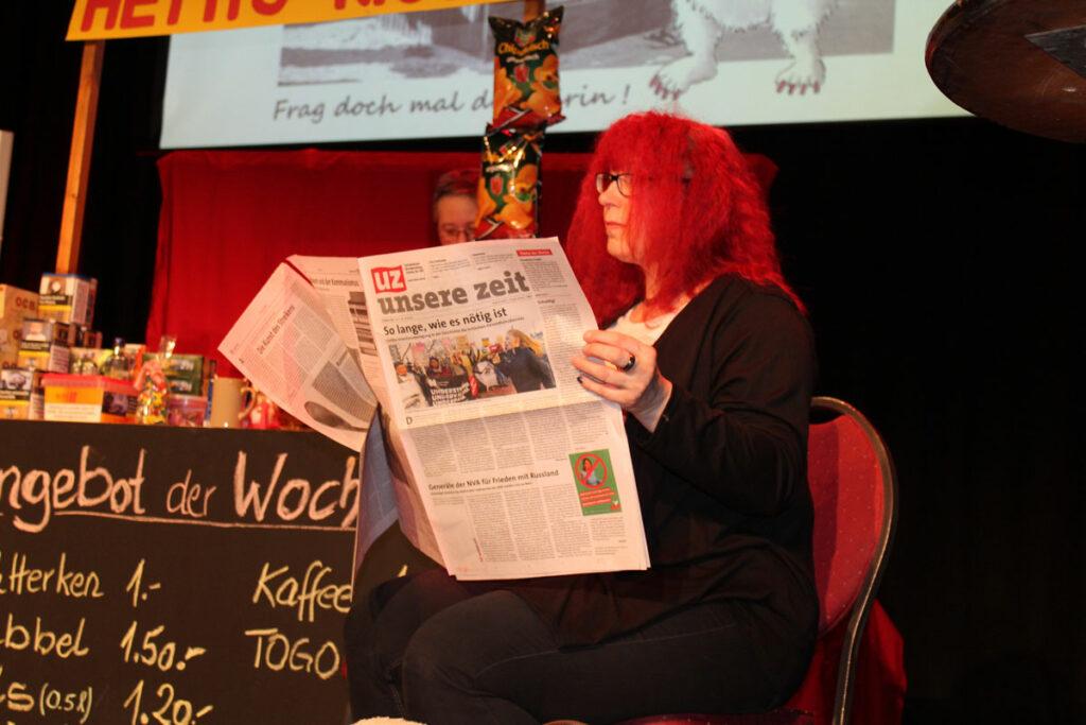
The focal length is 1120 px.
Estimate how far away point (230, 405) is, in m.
2.129
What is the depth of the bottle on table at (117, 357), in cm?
219.5
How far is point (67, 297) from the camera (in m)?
2.330
